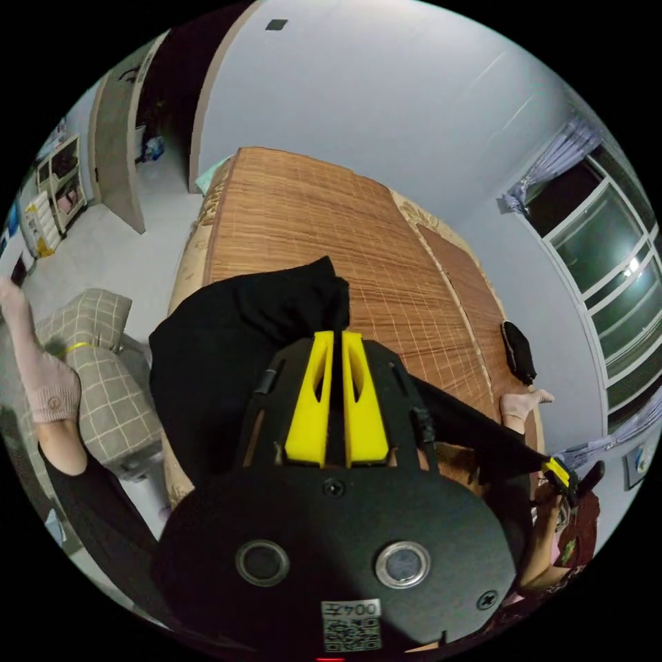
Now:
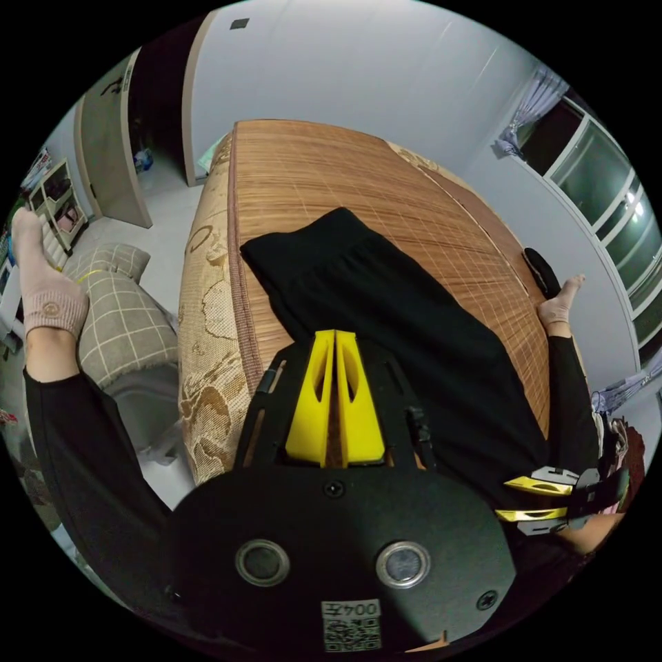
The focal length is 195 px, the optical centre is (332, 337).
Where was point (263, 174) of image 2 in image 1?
[239, 262]
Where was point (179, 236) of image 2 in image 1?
[167, 252]
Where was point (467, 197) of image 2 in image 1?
[458, 260]
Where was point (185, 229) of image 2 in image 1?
[174, 245]
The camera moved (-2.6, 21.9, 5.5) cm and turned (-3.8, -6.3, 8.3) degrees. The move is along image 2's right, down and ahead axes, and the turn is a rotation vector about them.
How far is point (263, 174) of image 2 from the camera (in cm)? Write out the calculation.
In image 1: (239, 262)
Lens distortion: too large to triangulate
Depth by eye: about 34.9 cm
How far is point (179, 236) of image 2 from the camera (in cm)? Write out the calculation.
In image 1: (167, 252)
Lens distortion: too large to triangulate
Depth by eye: about 101.4 cm
